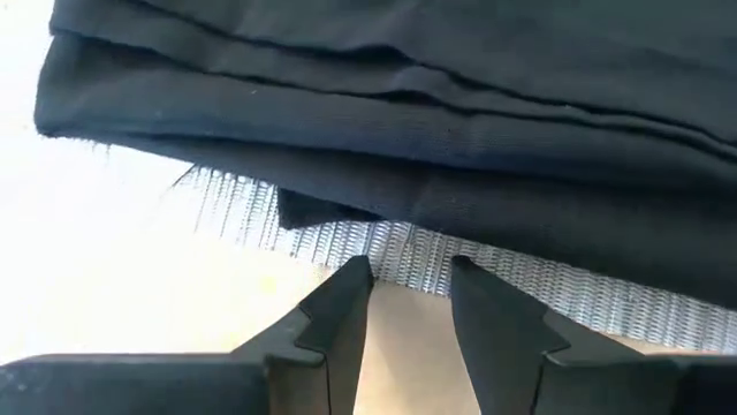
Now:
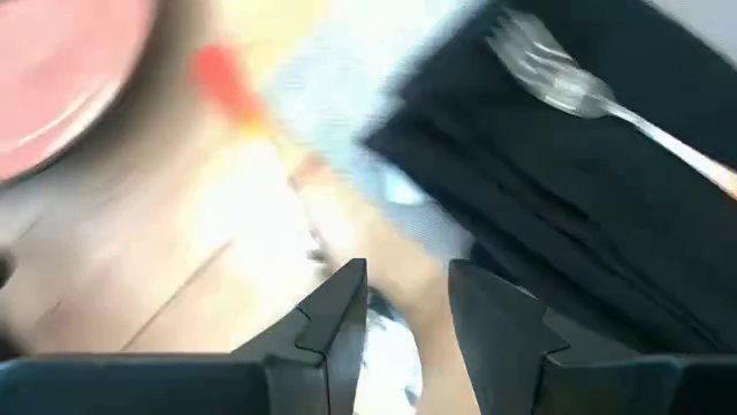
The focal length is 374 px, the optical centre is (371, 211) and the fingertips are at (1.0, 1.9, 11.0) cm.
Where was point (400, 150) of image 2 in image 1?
[76, 110]
